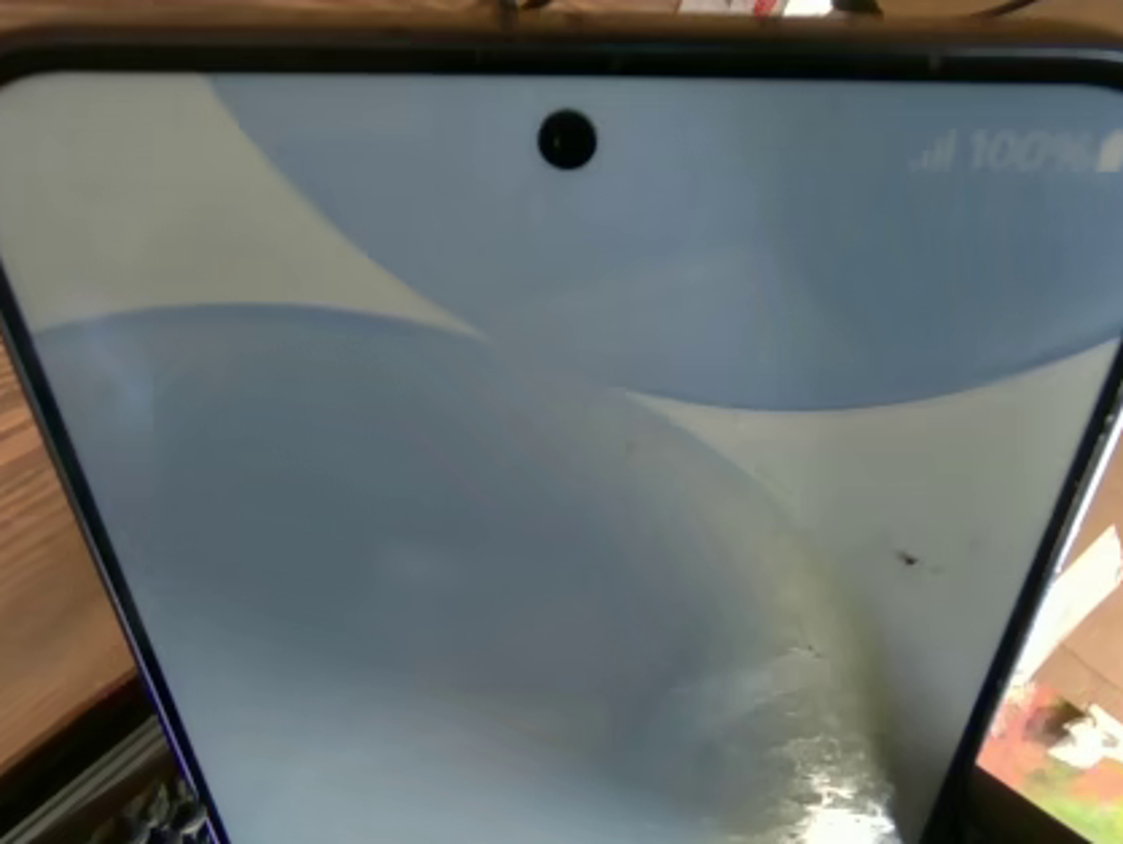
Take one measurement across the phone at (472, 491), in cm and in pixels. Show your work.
Physical span ≈ 7.7 cm
Edge pixels: (68, 491), (1089, 491)
Span in pixels = 1089 − 68 = 1021 px
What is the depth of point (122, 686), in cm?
36.7
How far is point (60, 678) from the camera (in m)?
0.314
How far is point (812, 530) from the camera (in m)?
0.067
